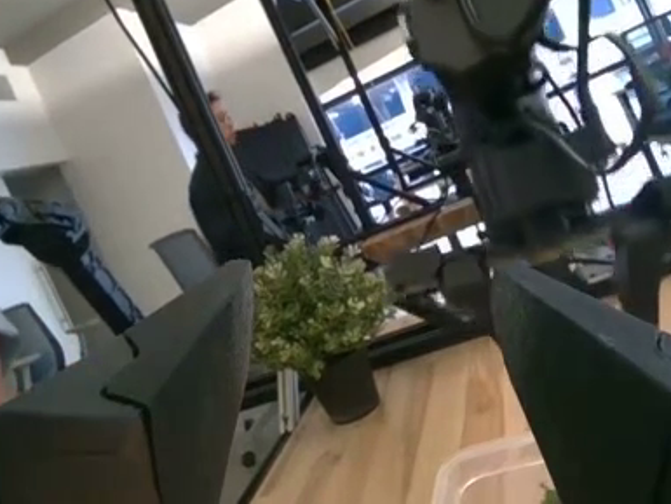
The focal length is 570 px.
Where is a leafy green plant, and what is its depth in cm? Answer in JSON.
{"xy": [319, 293], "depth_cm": 63.0}
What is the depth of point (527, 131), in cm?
29.5
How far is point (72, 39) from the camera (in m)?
4.161
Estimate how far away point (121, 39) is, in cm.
405.2
